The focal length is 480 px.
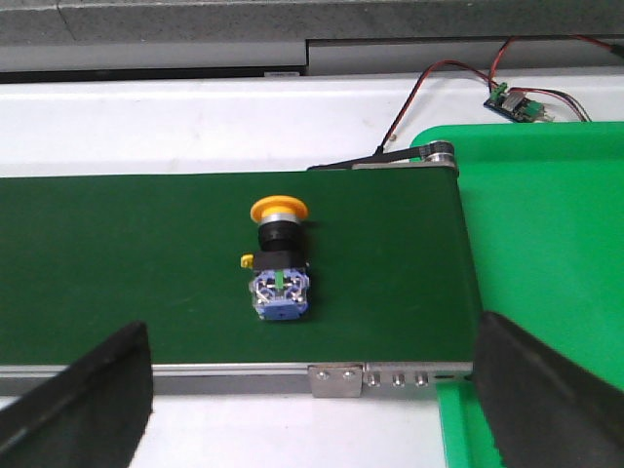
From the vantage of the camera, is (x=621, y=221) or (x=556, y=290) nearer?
(x=556, y=290)

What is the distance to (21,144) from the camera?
18.91 inches

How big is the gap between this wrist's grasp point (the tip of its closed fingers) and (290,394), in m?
0.242

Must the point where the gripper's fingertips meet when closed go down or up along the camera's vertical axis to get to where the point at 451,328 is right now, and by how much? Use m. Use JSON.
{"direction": "down", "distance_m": 0.032}

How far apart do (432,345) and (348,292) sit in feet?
0.197

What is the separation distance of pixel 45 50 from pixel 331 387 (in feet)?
1.440

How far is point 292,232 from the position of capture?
30.5cm

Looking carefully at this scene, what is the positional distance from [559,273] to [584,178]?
0.103 meters

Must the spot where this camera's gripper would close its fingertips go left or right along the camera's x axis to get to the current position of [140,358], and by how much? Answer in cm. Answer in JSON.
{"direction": "left", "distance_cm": 3.9}

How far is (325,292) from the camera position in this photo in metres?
0.309

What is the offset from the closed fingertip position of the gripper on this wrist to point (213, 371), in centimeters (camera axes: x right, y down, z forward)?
(-6.0, 5.8, 17.3)

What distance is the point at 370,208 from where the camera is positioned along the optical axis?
343mm

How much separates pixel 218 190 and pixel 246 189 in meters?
0.020

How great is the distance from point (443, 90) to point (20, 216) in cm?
40.1

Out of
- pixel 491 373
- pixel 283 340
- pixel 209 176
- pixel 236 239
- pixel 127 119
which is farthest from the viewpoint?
pixel 127 119

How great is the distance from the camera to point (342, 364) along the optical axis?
0.284 meters

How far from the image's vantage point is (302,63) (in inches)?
20.50

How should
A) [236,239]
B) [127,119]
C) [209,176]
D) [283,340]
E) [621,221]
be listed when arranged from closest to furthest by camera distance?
[283,340] → [236,239] → [209,176] → [621,221] → [127,119]

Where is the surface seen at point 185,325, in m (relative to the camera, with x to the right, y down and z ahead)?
(-0.077, 0.064, 0.302)

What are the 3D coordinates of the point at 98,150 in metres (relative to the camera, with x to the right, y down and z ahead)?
(-0.205, -0.070, 0.472)

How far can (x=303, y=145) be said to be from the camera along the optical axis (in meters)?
0.467

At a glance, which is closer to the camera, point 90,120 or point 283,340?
point 283,340

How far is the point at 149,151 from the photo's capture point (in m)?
0.469

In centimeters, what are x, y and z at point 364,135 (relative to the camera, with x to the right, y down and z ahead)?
(5.4, -8.6, 47.1)

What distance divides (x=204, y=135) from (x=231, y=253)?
19.2 centimetres

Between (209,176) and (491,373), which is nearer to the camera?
(491,373)

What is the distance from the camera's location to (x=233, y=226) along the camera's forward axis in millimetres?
339
